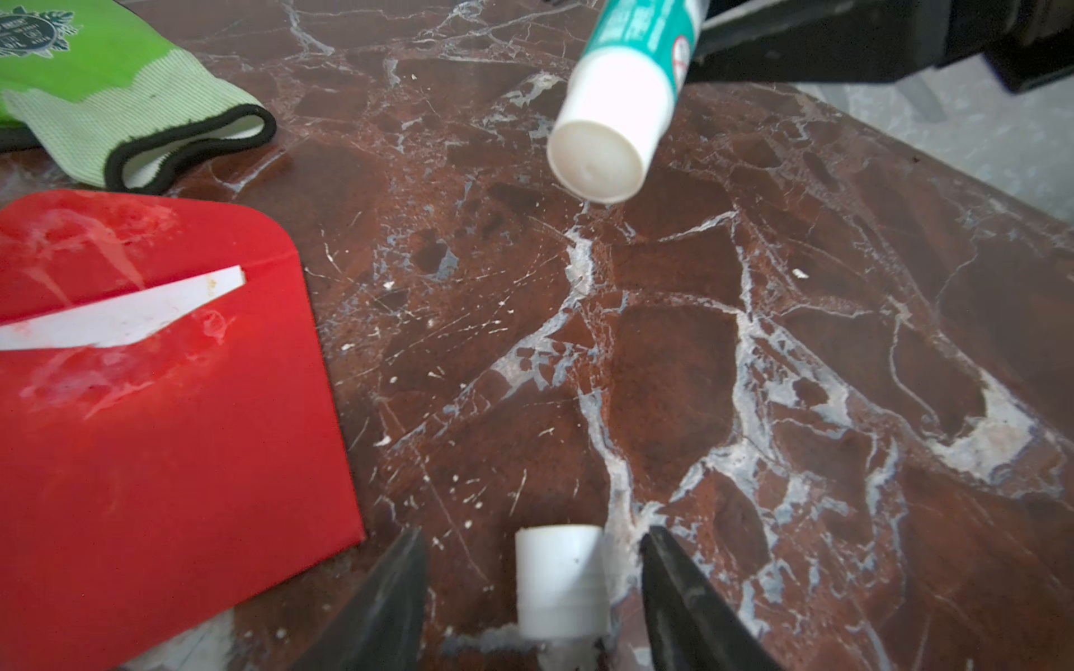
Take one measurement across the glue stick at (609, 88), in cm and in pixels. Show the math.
Real size ≈ 2.2 cm
Edge pixels: (571, 75), (674, 111)
Size in pixels = √((674 - 571)² + (111 - 75)²) = 109 px
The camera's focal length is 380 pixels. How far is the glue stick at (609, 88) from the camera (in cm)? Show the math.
Distance = focal length · real size / size in pixels = 380 · 2.2 / 109 = 7.7 cm
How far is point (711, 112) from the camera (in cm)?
27.0
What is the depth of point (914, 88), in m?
0.328
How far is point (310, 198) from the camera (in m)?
0.176
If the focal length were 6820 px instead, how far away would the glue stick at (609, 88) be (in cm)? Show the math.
Distance = focal length · real size / size in pixels = 6820 · 2.2 / 109 = 137.7 cm
